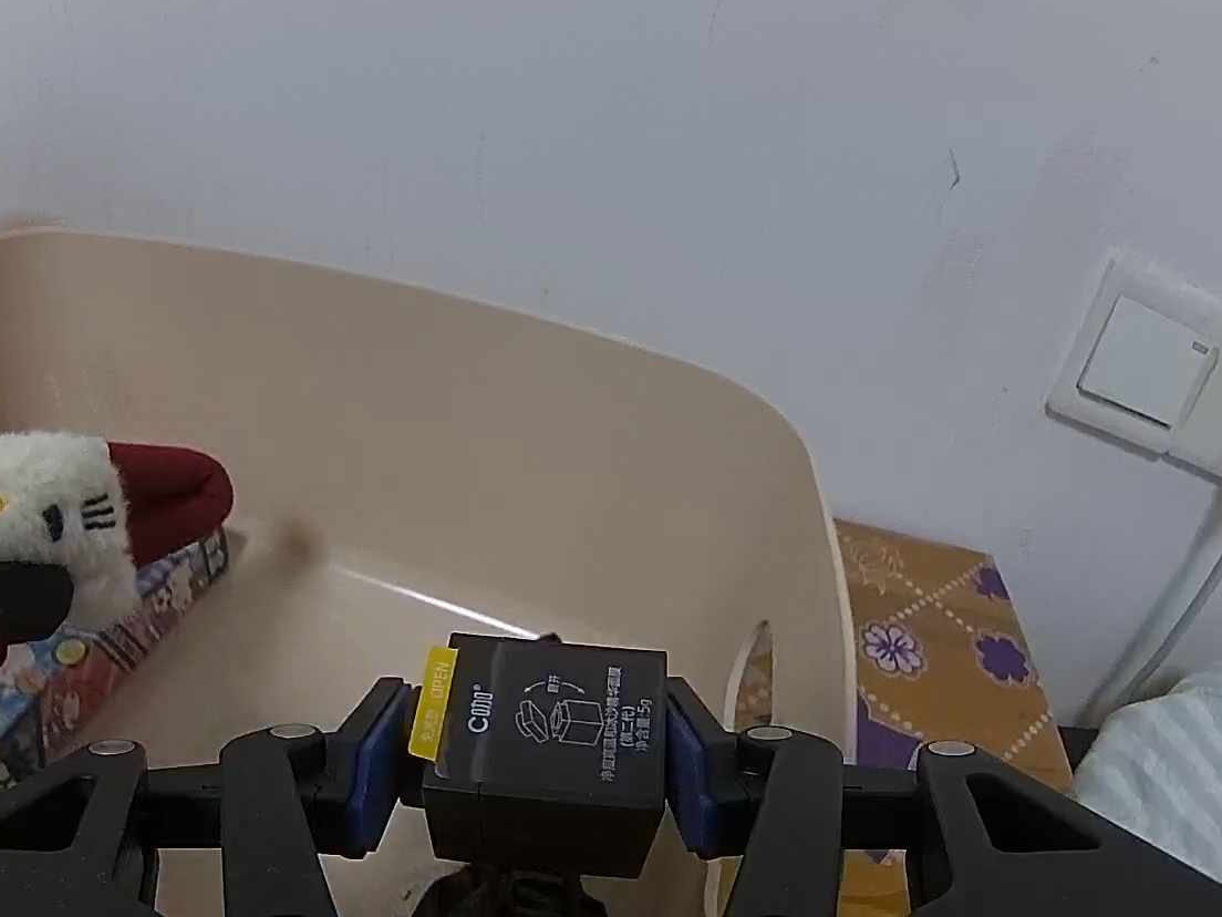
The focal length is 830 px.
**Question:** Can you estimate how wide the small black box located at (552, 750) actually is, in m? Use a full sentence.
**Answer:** To grasp the small black box located at (552, 750), the gripper must open about 0.033 metres.

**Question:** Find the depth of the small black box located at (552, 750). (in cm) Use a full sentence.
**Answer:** From where the picture was taken, the small black box located at (552, 750) is about 11.8 centimetres away.

